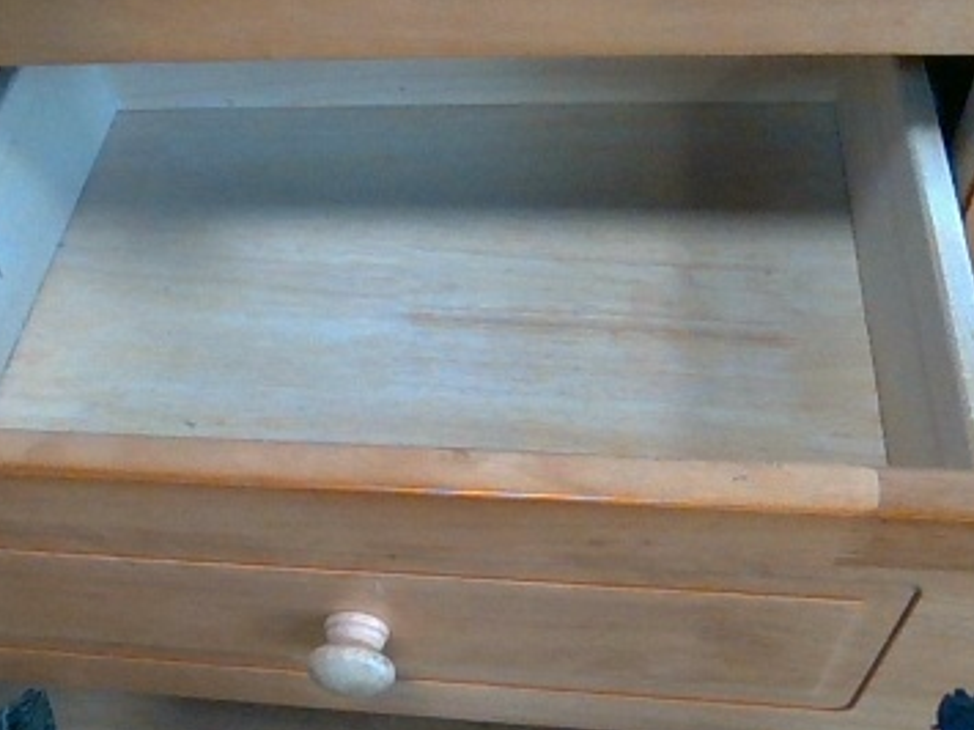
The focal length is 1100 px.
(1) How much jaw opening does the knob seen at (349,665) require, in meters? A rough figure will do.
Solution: About 0.02 meters, judging by the image.
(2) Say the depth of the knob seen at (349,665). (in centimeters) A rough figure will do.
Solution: Roughly 30 centimeters.
